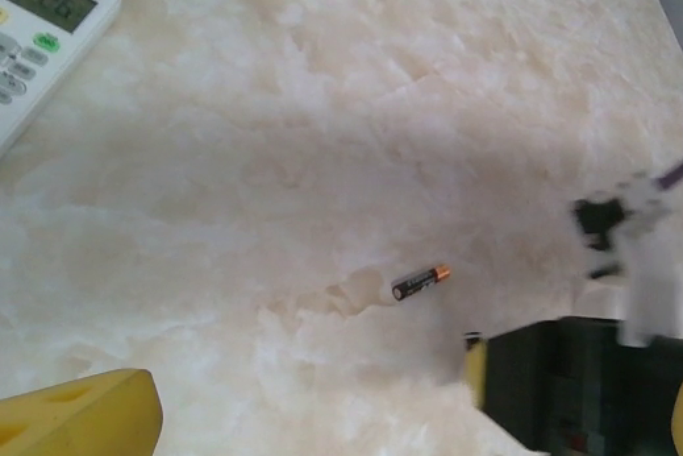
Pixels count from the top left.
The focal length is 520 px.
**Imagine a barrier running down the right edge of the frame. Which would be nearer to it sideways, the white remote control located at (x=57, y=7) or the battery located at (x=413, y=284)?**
the battery

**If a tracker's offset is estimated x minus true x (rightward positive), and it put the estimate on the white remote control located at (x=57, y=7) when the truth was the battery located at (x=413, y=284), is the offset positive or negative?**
negative

